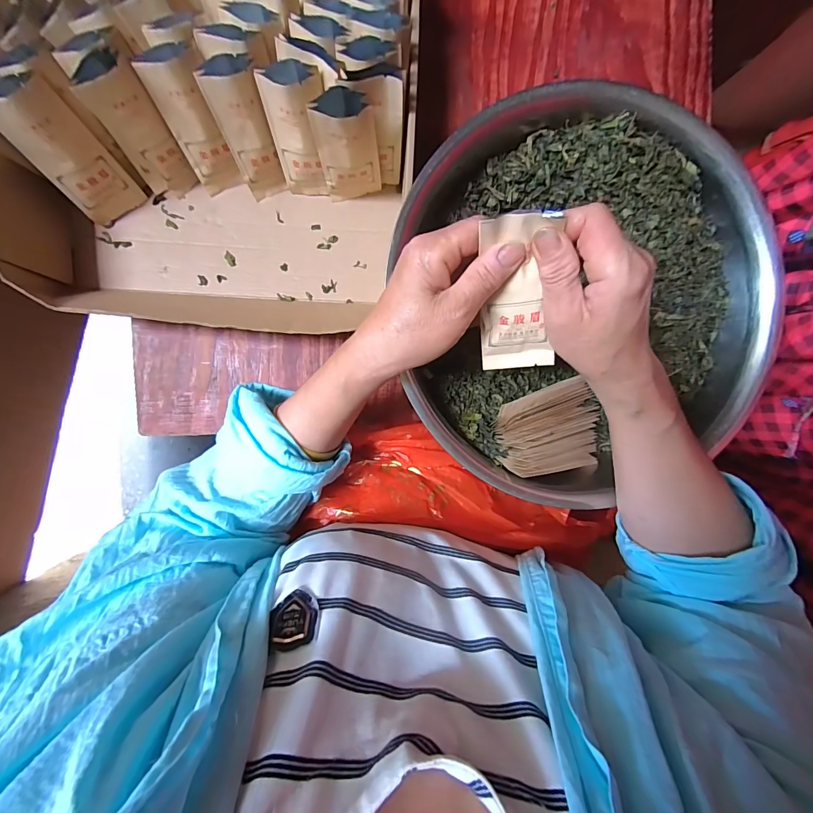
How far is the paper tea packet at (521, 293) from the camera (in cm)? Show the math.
Edges: (521, 212), (521, 367)
Real span ≈ 10.5 cm
Span in the image = 367 - 212 = 155 px
Focal length ≈ 390 px
Depth = focal length × real span / span in the image = 390 × 10.5 / 155 = 26.4 cm
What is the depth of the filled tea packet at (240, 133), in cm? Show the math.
Edges: (216, 55), (279, 192)
Real span ≈ 12.9 cm
Span in the image = √((279 - 216)² + (192 - 55)²) = 151 px
Depth = focal length × real span / span in the image = 390 × 12.9 / 151 = 33.3 cm
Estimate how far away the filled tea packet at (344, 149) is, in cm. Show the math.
Edges: (333, 86), (364, 196)
Real span ≈ 9.9 cm
Span in the image = √((364 - 333)² + (196 - 86)²) = 114 px
Depth = focal length × real span / span in the image = 390 × 9.9 / 114 = 33.9 cm
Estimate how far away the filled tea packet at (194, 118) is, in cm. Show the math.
Edges: (156, 45), (235, 185)
Real span ≈ 13.6 cm
Span in the image = √((235 - 156)² + (185 - 45)²) = 161 px
Depth = focal length × real span / span in the image = 390 × 13.6 / 161 = 32.9 cm
